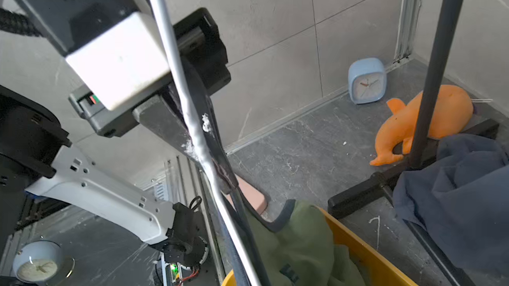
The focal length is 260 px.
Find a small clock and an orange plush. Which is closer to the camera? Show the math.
Small clock: pixel (368, 77), depth ≈ 65.5 cm
Orange plush: pixel (453, 109), depth ≈ 53.4 cm
Compare the depths: 53.4 < 65.5
Closer to the camera: orange plush
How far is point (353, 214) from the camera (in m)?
0.546
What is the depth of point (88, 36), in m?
0.088
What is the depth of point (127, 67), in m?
0.095
